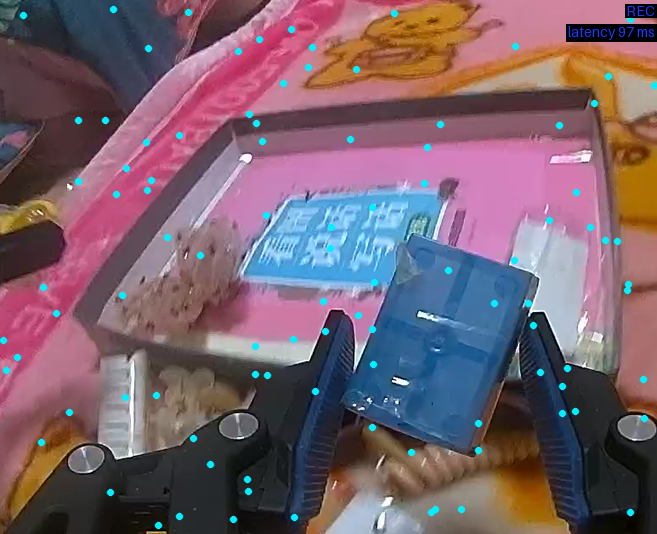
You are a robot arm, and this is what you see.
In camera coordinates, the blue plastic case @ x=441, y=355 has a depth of 10.6 cm.
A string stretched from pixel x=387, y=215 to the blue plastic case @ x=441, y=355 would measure 22.7 cm.
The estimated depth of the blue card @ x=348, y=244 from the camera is 31.9 cm.
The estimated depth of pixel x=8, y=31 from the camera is 46.8 cm.
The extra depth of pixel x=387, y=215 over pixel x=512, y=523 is 14.9 cm.
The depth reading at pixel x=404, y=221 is 31.6 cm.
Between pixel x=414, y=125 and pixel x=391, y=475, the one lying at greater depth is pixel x=414, y=125.
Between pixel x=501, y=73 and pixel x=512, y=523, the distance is 37.5 cm.
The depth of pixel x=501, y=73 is 42.0 cm.
